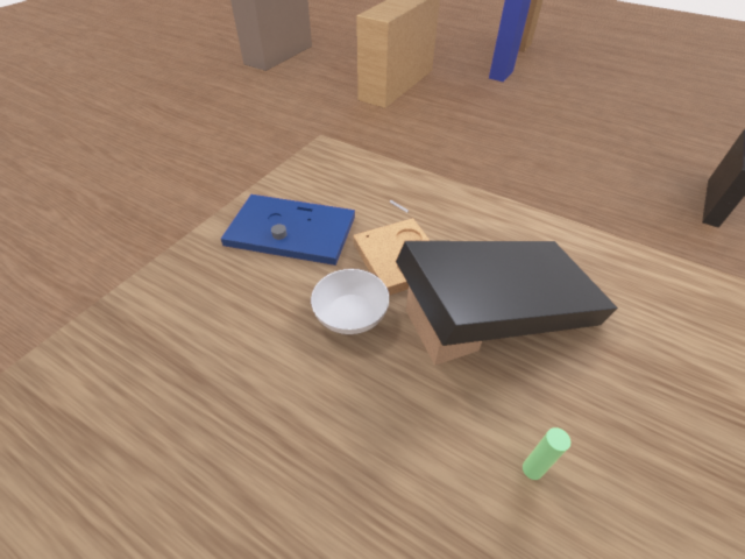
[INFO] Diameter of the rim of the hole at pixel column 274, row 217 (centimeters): 2
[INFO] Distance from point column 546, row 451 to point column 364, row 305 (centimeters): 25
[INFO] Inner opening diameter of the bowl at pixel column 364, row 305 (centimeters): 8
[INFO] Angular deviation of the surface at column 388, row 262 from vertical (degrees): 90
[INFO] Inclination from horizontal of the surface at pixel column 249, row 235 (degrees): 0
